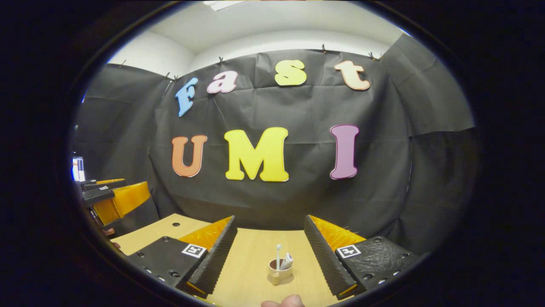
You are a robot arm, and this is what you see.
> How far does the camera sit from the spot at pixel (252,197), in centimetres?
67.7
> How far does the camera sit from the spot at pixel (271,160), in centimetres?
67.2
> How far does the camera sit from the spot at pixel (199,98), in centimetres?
77.5
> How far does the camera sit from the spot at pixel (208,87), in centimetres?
76.8
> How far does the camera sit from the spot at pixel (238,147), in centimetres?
70.3
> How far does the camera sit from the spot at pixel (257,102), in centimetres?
72.2
